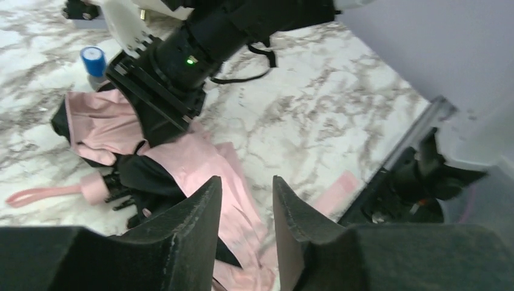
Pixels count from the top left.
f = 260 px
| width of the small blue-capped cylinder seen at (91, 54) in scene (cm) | 3 |
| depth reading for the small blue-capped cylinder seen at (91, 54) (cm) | 35 |
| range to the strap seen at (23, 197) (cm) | 31 |
